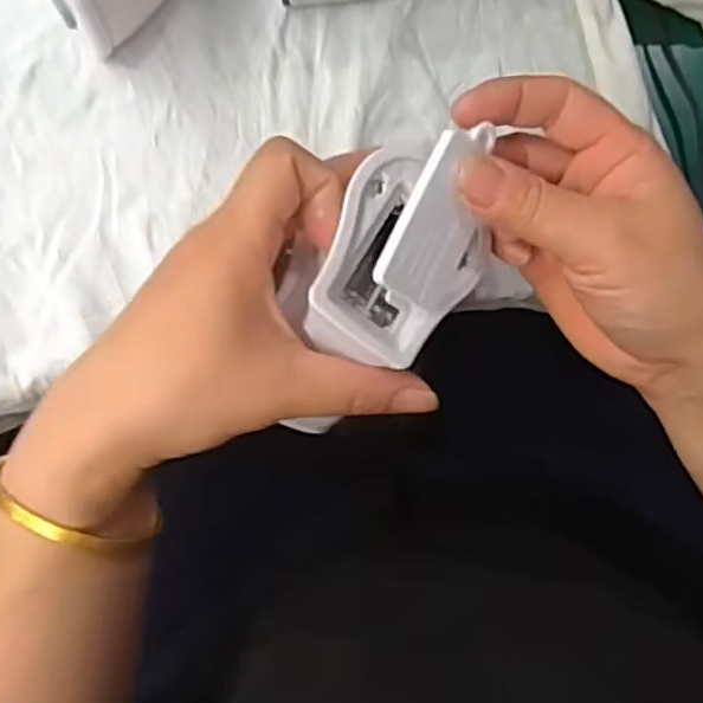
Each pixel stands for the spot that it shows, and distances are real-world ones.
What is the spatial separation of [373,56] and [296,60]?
3.5 cm

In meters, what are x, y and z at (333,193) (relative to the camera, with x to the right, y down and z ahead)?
(-0.004, -0.059, 0.277)

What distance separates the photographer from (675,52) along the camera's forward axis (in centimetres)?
33.6

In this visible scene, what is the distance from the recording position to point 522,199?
25.9cm

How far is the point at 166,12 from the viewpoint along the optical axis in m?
0.345

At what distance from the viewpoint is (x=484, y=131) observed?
26.6 cm

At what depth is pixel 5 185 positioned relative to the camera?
0.348 meters

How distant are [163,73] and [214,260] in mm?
135

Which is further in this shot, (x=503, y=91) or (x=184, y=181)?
(x=184, y=181)

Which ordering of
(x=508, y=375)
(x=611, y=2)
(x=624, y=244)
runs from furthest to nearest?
(x=508, y=375), (x=611, y=2), (x=624, y=244)

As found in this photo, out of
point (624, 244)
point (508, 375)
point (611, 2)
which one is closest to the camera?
point (624, 244)

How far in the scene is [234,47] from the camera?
348 millimetres

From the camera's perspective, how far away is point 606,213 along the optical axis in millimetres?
249

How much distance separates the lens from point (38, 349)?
1.134ft

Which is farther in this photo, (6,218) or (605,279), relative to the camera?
(6,218)

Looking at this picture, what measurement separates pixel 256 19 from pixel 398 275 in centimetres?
16.1

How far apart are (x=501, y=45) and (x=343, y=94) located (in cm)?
7.8

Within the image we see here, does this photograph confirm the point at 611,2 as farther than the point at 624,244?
Yes

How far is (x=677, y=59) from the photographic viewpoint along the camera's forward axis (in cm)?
33.8

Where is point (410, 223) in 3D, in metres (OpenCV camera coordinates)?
(0.022, -0.045, 0.257)

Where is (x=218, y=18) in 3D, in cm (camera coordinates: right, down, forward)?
(-5.7, -15.1, 34.6)

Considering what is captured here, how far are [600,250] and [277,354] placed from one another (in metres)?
0.120

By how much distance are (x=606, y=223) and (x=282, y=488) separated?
256mm
